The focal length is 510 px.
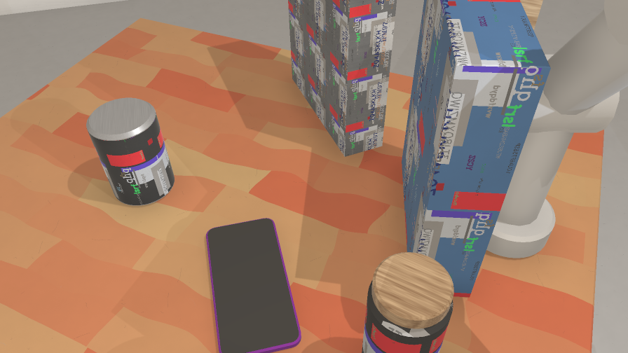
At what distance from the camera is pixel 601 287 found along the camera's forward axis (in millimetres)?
1592

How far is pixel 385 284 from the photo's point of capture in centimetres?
36.2

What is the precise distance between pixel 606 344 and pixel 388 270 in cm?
139.7

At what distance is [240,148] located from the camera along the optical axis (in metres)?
0.69

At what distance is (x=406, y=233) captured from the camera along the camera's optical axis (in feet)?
1.88

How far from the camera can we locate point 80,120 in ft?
2.42

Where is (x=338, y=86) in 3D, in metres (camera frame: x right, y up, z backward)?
(0.029, 0.109, -0.620)

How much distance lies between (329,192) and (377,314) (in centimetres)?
27.3

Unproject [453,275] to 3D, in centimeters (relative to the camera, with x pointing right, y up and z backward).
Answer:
(13.4, -9.5, -49.2)

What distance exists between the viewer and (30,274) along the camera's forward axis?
1.789 ft

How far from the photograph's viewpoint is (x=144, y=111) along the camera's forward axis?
0.56 m

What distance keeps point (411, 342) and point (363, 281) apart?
174 millimetres

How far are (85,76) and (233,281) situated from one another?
486 mm

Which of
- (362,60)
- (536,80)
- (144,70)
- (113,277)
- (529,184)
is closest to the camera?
(536,80)

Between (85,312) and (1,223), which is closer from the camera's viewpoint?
(85,312)

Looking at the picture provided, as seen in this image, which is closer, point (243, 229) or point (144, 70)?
point (243, 229)

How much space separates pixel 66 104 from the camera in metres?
0.77

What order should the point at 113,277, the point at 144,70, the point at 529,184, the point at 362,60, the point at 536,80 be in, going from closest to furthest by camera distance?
the point at 536,80 → the point at 529,184 → the point at 113,277 → the point at 362,60 → the point at 144,70

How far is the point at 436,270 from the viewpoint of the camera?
36.9 centimetres

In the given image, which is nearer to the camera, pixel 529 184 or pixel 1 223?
pixel 529 184

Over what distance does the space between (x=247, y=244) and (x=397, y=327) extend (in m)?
0.24

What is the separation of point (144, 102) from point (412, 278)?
0.37 m

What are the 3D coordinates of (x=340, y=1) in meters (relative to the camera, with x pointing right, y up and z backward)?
(0.028, 0.186, -0.543)
